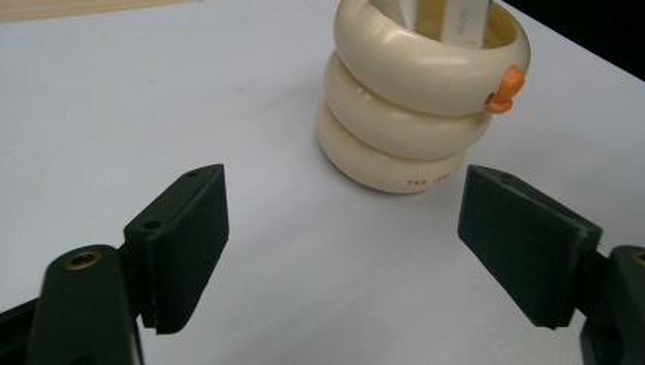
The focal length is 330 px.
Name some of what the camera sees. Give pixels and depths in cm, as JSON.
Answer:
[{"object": "holder", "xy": [419, 99], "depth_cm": 15.1}]

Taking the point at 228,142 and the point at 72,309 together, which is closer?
the point at 72,309

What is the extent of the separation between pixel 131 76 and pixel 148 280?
0.230 m

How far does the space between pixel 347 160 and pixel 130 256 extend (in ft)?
0.476

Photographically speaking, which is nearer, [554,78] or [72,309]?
[72,309]

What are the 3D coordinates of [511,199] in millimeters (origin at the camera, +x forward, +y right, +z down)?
(86, 50, 5)

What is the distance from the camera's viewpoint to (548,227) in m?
0.076

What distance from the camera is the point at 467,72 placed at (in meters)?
0.142

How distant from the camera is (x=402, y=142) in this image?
172 millimetres

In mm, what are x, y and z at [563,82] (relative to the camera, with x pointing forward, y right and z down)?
(347, 255, -106)

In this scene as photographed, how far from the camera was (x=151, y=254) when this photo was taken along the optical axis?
66 millimetres

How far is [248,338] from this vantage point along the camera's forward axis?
0.150 metres

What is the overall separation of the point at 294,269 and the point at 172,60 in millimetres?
201

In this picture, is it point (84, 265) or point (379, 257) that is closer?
point (84, 265)

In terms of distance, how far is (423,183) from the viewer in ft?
0.649

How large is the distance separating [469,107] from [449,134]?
0.76 inches

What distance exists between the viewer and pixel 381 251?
188 millimetres

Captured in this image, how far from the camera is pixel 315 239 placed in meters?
0.186
